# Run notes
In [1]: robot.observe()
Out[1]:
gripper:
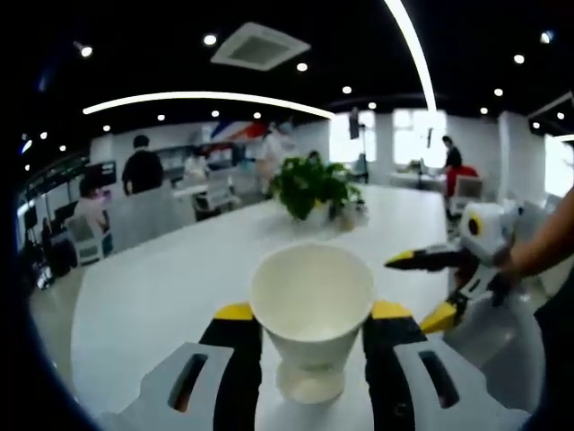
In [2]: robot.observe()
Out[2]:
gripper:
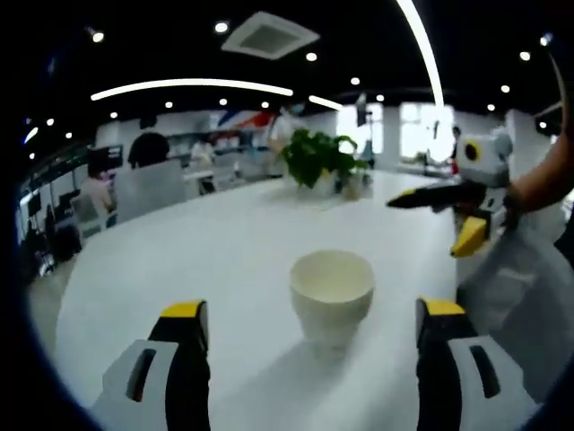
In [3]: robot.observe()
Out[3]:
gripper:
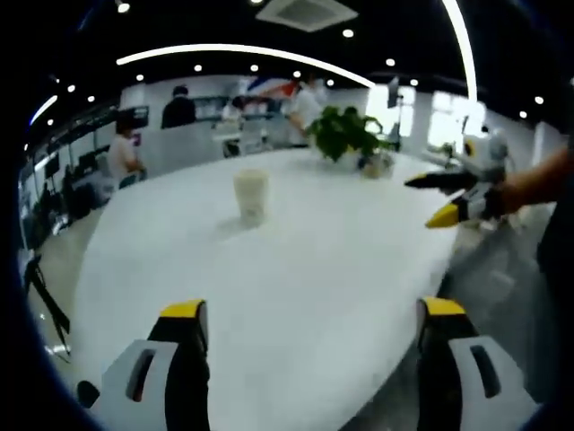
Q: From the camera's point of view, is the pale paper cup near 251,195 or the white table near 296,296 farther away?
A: pale paper cup
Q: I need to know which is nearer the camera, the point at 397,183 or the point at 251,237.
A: point at 251,237
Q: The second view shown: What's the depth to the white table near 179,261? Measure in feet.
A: 1.2
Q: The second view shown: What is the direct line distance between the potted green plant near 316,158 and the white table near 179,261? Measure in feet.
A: 1.9
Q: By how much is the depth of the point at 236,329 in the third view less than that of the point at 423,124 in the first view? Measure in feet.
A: 12.3
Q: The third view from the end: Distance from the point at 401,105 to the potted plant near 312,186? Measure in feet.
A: 17.4
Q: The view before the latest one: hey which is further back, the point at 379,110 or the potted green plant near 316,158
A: point at 379,110
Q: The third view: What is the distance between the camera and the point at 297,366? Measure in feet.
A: 0.6
